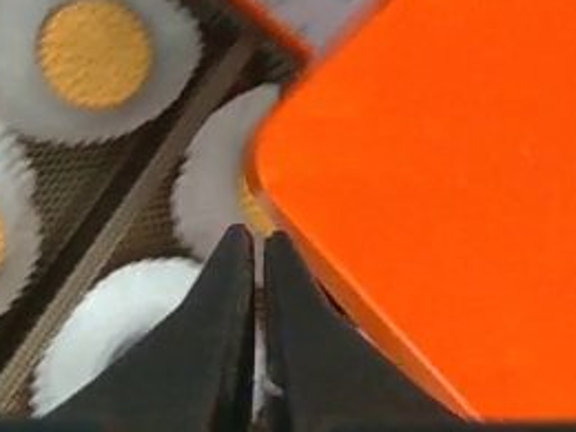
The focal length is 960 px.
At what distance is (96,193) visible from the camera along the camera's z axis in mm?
404

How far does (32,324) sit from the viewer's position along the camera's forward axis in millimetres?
386

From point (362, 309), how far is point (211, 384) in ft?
0.471

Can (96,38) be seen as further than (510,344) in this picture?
Yes

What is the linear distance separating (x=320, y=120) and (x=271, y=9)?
24.6 centimetres

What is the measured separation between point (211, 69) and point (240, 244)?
0.304 meters

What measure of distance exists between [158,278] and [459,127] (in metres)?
0.203

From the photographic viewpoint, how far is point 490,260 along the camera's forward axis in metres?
0.231

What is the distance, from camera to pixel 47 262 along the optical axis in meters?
0.392

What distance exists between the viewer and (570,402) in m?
0.237

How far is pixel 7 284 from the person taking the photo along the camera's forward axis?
383 millimetres

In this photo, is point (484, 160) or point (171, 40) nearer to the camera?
point (484, 160)

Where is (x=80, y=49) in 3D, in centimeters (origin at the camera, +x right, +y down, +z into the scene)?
(-9.0, -7.2, 40.6)

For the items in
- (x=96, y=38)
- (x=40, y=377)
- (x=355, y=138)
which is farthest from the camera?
(x=96, y=38)

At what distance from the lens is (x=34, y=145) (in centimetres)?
39.7

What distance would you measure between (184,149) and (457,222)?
0.703ft

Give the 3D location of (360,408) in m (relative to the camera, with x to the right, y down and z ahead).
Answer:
(0.006, 0.016, 0.082)

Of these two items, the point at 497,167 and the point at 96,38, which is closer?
the point at 497,167

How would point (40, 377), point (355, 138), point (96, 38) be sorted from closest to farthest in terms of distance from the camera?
point (355, 138) < point (40, 377) < point (96, 38)

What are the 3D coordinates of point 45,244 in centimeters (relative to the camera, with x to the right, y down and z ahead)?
(-10.0, 1.1, 39.3)

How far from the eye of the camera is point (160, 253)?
0.414m

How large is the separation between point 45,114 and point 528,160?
234mm

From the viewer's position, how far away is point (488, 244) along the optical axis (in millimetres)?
231
